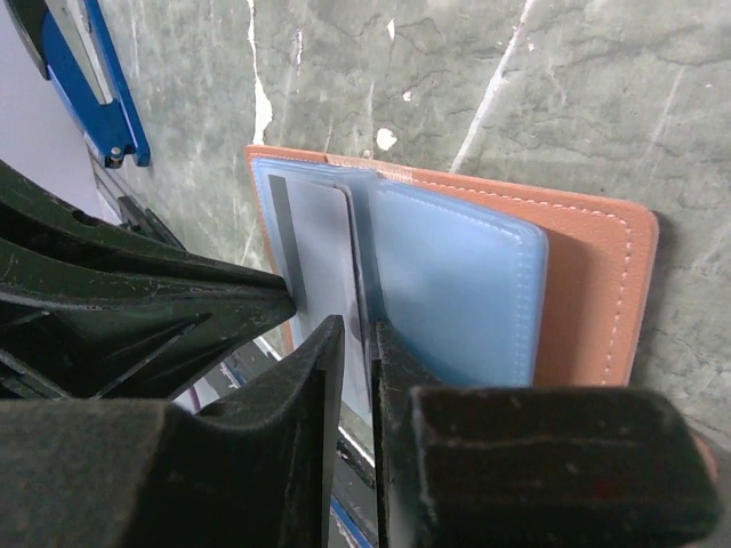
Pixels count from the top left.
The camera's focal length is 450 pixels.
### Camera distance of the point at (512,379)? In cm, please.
10.2 centimetres

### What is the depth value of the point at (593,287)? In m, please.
0.087 metres

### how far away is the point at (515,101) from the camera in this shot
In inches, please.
3.8 inches

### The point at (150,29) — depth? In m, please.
0.274 metres

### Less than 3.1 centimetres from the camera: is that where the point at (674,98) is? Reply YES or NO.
NO

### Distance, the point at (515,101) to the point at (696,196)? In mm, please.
40 millimetres

